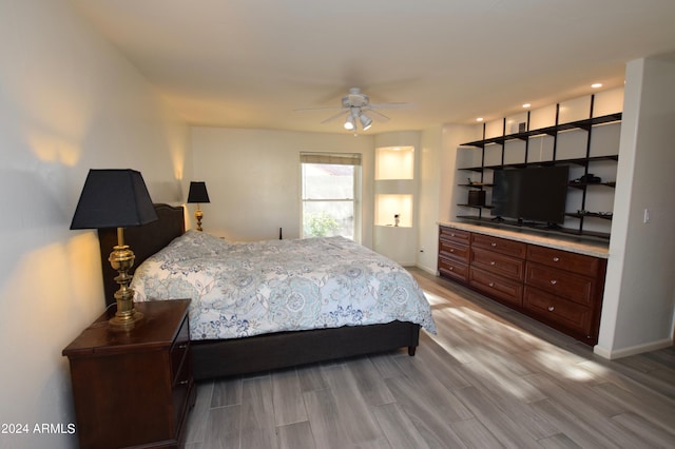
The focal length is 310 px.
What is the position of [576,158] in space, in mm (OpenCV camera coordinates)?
(2616, -722, 3402)

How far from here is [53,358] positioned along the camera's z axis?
148 centimetres

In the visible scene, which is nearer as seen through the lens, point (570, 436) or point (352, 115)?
point (570, 436)

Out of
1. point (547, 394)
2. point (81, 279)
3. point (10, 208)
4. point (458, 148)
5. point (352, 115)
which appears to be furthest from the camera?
point (458, 148)

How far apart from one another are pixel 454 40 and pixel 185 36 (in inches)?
71.7

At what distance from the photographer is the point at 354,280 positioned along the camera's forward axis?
2.51 metres

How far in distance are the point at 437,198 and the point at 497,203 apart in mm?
937

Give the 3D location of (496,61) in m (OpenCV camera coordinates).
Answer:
(1.27, -1.30, 2.48)

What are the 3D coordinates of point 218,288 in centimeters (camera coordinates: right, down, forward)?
(-87, 47, 227)

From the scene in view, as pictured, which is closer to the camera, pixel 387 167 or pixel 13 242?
pixel 13 242

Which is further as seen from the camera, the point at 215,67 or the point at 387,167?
the point at 387,167

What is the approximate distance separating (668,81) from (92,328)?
4439mm

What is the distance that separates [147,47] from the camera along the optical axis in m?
2.27

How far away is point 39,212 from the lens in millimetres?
1416

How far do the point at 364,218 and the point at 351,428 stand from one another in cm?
425

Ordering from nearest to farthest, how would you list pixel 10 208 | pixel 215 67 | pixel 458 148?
pixel 10 208
pixel 215 67
pixel 458 148

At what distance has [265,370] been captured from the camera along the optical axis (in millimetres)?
2422

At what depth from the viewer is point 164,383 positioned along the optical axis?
59.6 inches

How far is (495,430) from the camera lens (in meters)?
1.87

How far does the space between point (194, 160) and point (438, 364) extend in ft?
14.9

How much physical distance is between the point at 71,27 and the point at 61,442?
2.16m

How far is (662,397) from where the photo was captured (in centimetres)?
217

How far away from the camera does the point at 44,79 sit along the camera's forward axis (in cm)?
149
